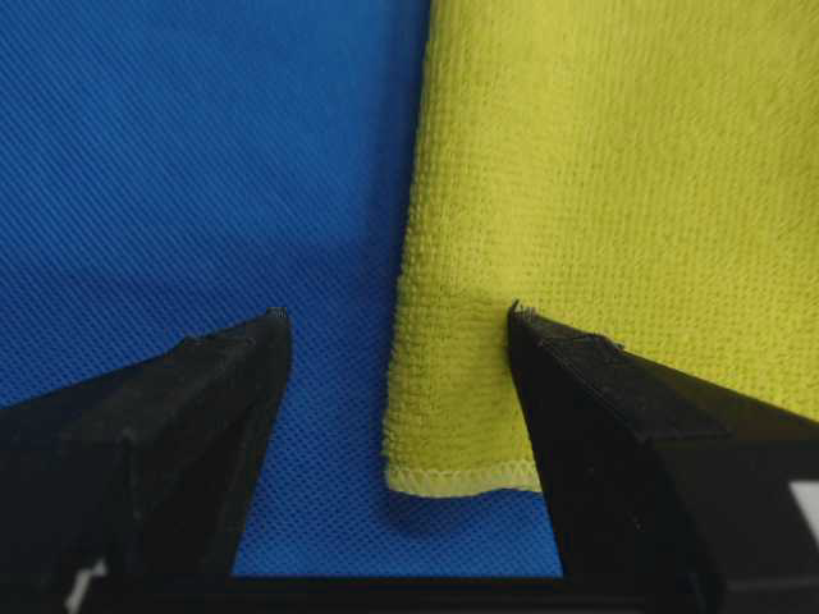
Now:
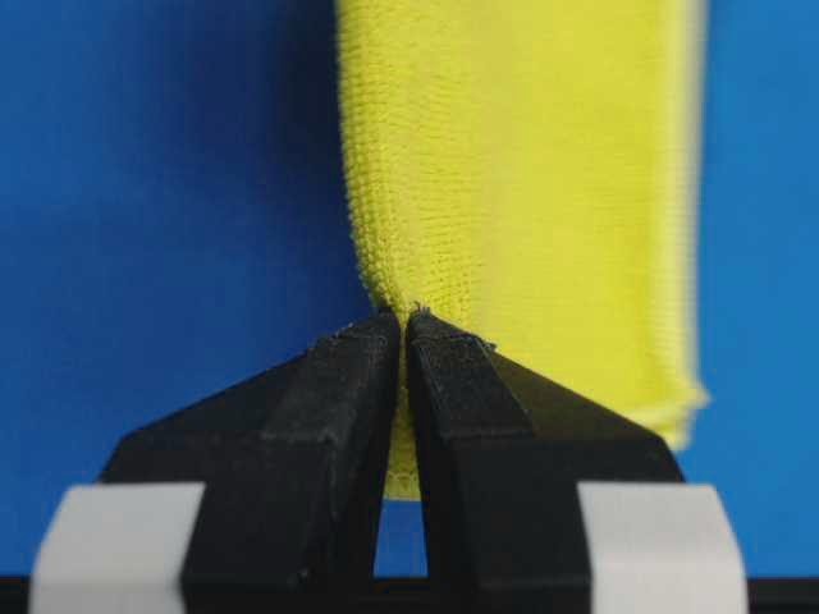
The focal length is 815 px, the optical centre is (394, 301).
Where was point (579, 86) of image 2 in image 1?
out of view
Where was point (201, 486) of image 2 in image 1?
on the gripper
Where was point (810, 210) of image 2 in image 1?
out of view
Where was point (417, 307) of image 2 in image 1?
moved
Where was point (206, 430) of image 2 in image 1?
on the gripper
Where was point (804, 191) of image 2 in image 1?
out of view
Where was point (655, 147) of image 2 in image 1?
out of view
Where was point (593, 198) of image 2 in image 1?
out of view
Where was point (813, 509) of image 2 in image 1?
out of view
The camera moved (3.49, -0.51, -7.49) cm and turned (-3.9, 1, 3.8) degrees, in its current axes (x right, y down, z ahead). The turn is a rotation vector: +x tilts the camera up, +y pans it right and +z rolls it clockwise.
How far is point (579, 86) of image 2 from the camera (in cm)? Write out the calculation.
Same point in image 1: out of view, so can't triangulate
Estimated depth ≈ 21.8 cm
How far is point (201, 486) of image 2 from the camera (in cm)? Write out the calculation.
Same point in image 1: it moves with the camera, so can't triangulate
Estimated depth ≈ 7.5 cm
